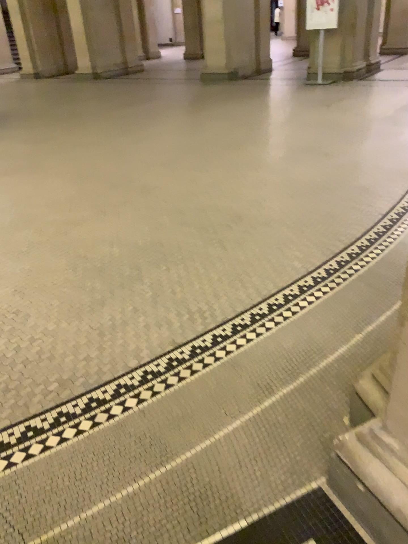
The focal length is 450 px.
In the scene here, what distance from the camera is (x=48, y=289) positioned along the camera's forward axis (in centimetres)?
261

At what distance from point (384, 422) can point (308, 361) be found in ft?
2.08

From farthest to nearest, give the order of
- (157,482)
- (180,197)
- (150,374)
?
(180,197) > (150,374) > (157,482)

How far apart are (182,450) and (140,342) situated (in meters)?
0.66

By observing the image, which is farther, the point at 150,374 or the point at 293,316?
the point at 293,316

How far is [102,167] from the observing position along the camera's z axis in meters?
4.70

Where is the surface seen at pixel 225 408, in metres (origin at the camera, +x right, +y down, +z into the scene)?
(0.08, 0.54, 1.71)

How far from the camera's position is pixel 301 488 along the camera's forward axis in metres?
1.40

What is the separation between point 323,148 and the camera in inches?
187

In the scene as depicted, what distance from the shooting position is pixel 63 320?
2.31m

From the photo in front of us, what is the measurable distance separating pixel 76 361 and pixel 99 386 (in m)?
0.22

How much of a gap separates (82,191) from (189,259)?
177 cm

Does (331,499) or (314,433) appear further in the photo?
(314,433)

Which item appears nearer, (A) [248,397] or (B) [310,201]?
(A) [248,397]

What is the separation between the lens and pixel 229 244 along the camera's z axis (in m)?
2.95

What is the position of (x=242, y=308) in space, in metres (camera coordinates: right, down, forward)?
(0.20, 0.21, 2.28)

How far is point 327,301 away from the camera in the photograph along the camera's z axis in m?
2.29

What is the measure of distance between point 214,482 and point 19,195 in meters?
3.48

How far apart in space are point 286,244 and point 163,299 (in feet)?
3.10

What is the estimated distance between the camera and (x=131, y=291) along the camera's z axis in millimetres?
2516

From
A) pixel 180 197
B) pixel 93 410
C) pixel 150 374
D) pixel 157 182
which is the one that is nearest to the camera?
pixel 93 410

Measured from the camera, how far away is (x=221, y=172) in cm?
432

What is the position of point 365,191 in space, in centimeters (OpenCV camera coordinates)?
(130, -60, 360)
